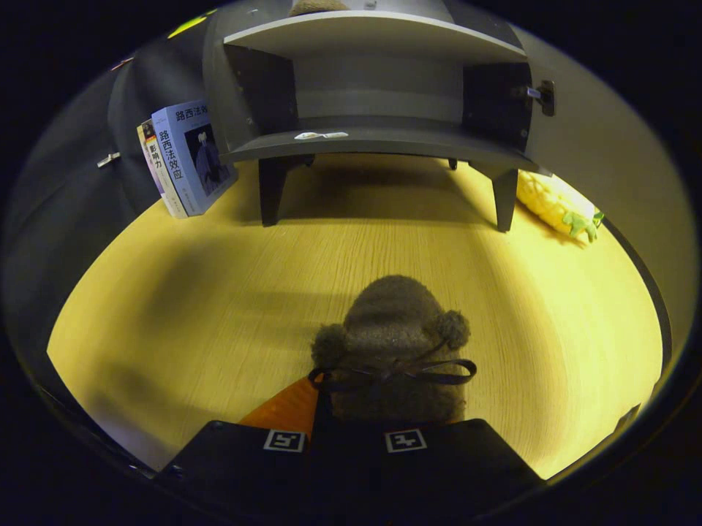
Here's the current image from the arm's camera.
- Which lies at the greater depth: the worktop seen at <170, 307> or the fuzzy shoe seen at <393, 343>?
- It's the worktop.
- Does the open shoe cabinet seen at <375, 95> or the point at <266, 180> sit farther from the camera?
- It would be the open shoe cabinet seen at <375, 95>.
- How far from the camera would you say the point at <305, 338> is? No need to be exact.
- It's roughly 8 inches from the lens.
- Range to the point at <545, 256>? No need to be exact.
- 10 inches from the camera.
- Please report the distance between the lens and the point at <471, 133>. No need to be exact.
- I'd say 11 inches.
